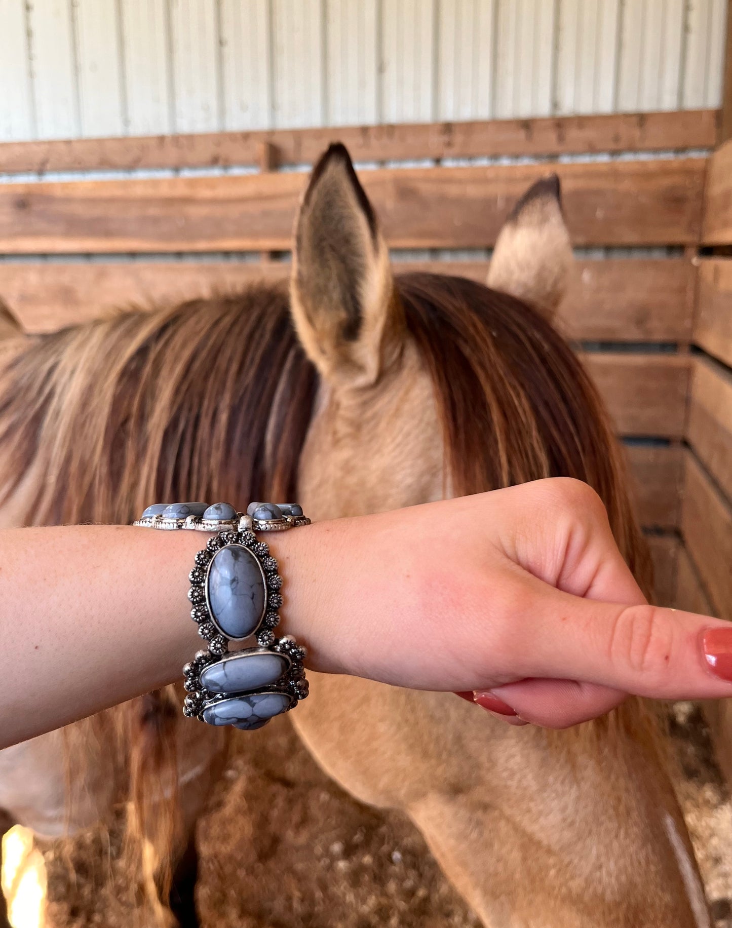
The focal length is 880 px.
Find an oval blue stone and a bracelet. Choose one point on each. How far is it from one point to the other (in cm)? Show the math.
Oval blue stone: at (236, 591), depth ≈ 28.9 cm
Bracelet: at (236, 613), depth ≈ 28.9 cm
Offset in the image plane ≈ 0.7 cm
Depth offset = 28.9 - 28.9 = 0.0 cm
Total distance = √(offset in the image plane² + depth offset²) = √(0.7² + 0.0²) = 0.7 cm
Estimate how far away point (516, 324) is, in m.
0.420
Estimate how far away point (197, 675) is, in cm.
29.4
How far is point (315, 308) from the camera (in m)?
0.410
